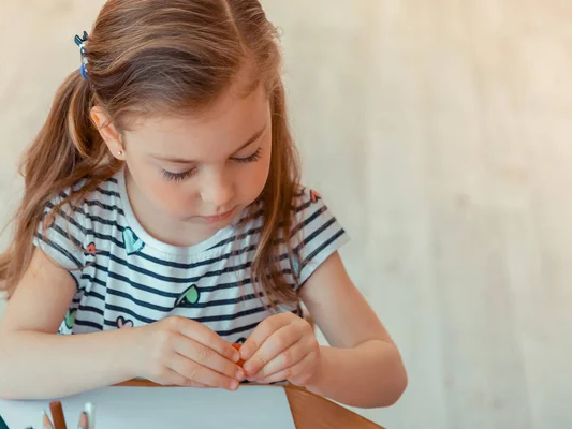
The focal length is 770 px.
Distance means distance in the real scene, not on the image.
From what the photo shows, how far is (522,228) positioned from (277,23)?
111 cm

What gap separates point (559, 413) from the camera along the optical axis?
64.0 inches

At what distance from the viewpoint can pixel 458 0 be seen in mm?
2824

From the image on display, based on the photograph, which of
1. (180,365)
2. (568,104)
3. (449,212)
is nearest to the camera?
(180,365)

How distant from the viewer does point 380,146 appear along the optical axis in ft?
7.18

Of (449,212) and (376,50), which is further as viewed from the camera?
(376,50)

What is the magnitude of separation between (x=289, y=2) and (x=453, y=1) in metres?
0.61

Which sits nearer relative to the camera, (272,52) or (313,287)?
(272,52)

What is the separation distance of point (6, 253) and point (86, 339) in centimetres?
33

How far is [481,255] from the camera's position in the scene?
6.29ft

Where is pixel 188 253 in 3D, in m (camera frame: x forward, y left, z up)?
(0.93, 0.12, -0.05)

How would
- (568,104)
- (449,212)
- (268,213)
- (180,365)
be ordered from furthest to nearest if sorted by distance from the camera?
(568,104) → (449,212) → (268,213) → (180,365)

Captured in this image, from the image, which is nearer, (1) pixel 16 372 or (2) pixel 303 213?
(1) pixel 16 372

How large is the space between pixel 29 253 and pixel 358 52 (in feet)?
5.92

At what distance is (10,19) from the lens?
2.50 metres

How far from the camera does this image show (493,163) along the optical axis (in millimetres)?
2163

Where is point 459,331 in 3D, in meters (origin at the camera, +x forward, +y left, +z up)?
(1.76, -0.40, -0.27)

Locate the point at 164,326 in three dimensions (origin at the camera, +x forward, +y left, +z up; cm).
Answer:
(72, 11, -11)

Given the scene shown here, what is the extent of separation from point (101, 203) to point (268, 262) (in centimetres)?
22

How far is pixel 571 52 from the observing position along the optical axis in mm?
2593

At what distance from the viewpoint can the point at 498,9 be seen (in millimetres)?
2803

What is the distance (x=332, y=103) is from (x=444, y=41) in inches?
21.7

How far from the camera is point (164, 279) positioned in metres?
0.93
